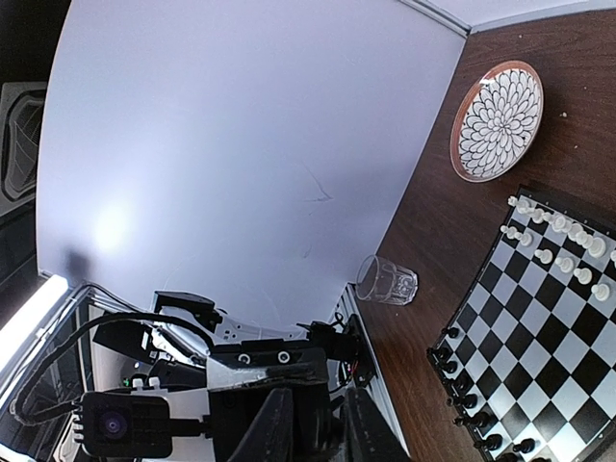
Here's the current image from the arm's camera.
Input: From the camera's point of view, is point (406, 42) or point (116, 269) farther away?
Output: Point (116, 269).
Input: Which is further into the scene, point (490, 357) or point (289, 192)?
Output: Point (289, 192).
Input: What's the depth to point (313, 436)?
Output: 6.1 inches.
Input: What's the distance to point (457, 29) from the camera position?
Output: 24.6 inches.
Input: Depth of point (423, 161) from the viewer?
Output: 26.7 inches.
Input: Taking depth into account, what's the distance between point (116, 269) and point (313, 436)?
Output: 32.7 inches.
